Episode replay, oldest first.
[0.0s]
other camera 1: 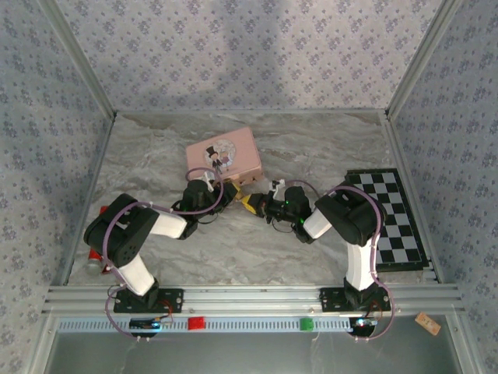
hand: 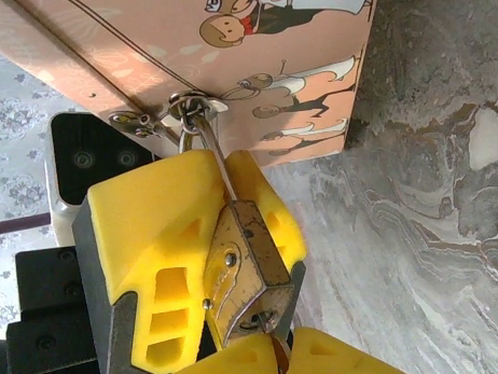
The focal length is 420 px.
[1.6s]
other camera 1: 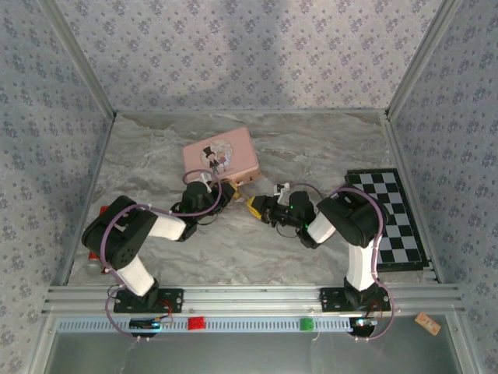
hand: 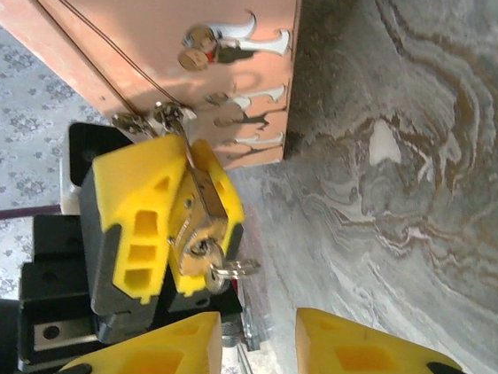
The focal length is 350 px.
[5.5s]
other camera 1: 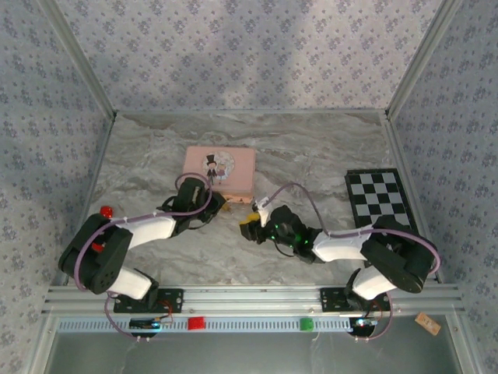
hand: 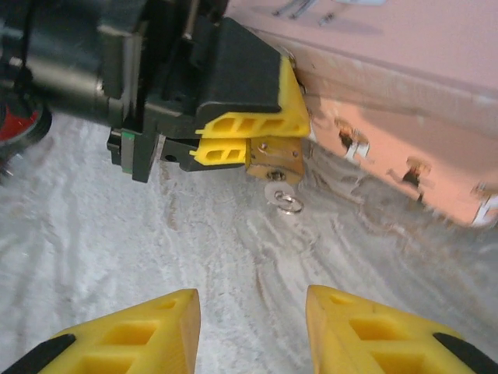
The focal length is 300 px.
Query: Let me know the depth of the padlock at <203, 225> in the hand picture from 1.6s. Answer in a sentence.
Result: The depth is 11.0 cm.
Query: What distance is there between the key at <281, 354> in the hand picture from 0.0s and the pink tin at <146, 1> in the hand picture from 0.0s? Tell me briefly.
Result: Estimated: 7.4 cm.
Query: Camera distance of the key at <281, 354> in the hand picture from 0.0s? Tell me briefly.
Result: Roughly 7.9 cm from the viewpoint.
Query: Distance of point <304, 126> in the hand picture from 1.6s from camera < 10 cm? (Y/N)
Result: N
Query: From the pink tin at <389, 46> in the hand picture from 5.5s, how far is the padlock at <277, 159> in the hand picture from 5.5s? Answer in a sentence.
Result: I'd say 7.1 cm.
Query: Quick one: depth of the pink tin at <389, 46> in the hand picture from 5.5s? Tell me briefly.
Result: Approximately 13.5 cm.
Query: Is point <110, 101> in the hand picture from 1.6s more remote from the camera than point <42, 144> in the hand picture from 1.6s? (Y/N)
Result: N
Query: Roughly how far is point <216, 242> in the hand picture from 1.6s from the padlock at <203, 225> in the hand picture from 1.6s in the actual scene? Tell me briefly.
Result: About 1.0 cm.
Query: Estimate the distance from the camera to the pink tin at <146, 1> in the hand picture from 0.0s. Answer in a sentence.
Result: The pink tin at <146, 1> in the hand picture from 0.0s sits about 8.6 cm away.
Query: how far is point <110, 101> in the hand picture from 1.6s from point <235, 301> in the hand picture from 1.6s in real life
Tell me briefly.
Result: Close to 11.4 cm.
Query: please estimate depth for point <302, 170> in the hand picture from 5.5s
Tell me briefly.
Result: Around 15.4 cm.
